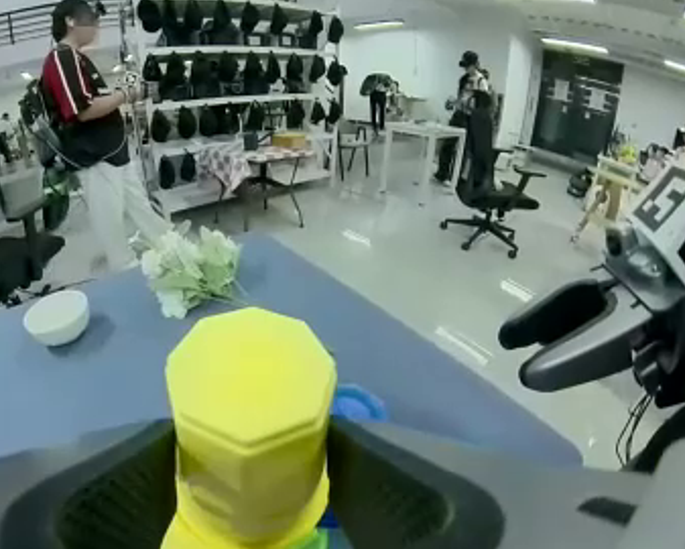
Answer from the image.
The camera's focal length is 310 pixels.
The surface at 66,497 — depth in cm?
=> 4.0 cm
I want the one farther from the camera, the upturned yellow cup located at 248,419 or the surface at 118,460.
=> The upturned yellow cup located at 248,419
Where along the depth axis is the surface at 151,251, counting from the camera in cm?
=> 38.3 cm
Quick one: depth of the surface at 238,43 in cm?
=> 210.0 cm
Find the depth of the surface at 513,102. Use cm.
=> 414.9 cm
